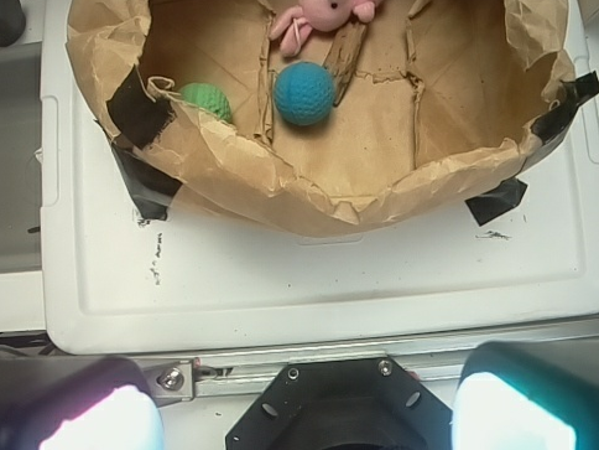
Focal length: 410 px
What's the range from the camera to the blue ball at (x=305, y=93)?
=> 25.3 centimetres
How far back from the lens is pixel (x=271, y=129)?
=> 27.6 centimetres
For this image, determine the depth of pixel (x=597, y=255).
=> 27.9 centimetres
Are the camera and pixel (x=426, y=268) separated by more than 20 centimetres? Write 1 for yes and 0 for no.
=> 1
